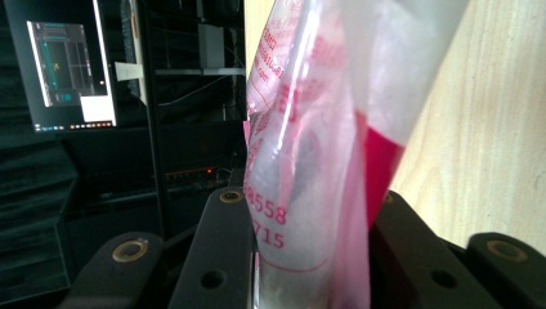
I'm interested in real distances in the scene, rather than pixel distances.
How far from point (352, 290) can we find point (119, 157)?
2.230 m

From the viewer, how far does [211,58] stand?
171.2 cm

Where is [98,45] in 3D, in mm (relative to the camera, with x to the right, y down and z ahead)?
(-1052, -658, 1673)

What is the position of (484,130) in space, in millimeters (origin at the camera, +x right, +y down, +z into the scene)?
(138, -16, 180)

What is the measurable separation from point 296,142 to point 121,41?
207.4cm

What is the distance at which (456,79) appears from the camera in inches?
7.51

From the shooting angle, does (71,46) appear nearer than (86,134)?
Yes

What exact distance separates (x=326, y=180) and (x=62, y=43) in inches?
82.01

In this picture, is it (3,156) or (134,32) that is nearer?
(134,32)

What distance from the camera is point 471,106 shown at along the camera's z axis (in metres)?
0.185

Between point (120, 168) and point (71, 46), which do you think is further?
point (120, 168)

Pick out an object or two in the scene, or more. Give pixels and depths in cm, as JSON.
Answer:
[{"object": "lit monitor", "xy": [65, 71], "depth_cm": 163.8}, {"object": "bag", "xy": [309, 160], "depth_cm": 6.0}]

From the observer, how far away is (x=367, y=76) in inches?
2.22

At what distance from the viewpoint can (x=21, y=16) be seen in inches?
59.76

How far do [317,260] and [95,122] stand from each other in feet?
6.754

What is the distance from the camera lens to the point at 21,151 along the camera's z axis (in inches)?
79.22

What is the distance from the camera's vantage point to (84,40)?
64.64 inches

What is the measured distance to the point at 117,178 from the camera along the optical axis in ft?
6.600
